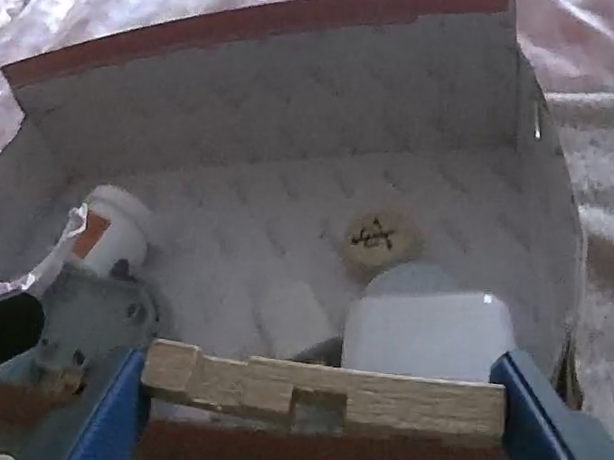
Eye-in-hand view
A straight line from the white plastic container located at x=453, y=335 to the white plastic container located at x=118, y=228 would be 5.9 in long.
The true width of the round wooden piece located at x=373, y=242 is 1.2 in.
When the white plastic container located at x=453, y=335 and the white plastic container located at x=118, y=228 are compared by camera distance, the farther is the white plastic container located at x=118, y=228.
